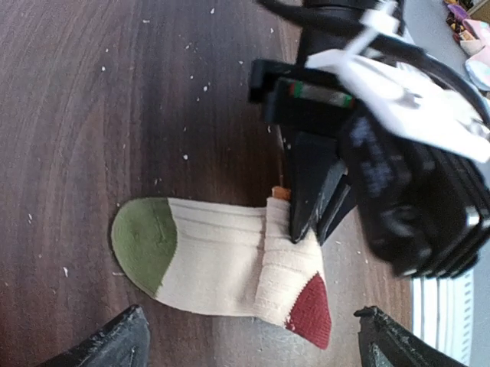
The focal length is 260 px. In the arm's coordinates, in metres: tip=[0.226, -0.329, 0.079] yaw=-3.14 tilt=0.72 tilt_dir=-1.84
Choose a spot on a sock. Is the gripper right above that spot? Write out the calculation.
Sock: at (201, 258)
Where the gripper would land: (228, 298)
Gap right in the image ~ -0.019 m
Gap up in the image ~ 0.026 m
Image right, in the arm's axes = (cos(yaw), sin(yaw)) = (cos(-3.14), sin(-3.14)) = (-1.000, -0.002)
Image up, in the arm's axes = (-sin(yaw), cos(yaw)) = (0.002, -1.000)
Move = gap right * image right + gap up * image up = -0.019 * (-1.000, -0.002) + 0.026 * (0.002, -1.000) = (0.019, -0.026) m
Target = tip + move = (0.226, -0.329) + (0.019, -0.026) = (0.245, -0.355) m
Distance to move = sqrt(0.019**2 + (-0.026)**2) = 0.032 m
Lined up (within 0.02 m)? 0.032 >= 0.02, so no
